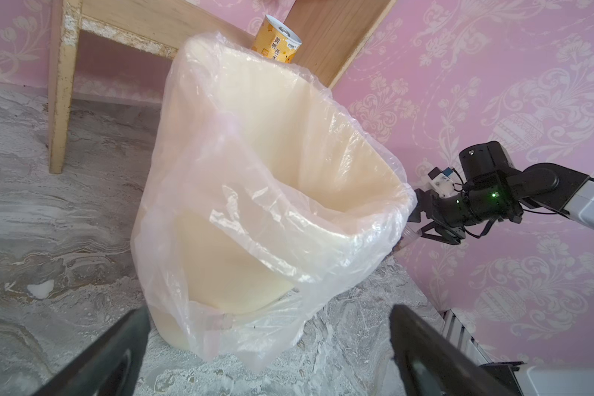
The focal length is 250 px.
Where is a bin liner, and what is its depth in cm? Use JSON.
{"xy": [278, 202], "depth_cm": 13.0}
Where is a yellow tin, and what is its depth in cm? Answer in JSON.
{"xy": [278, 42], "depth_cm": 41.0}
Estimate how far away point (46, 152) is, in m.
0.359
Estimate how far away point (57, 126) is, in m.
0.301
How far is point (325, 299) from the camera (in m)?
0.160
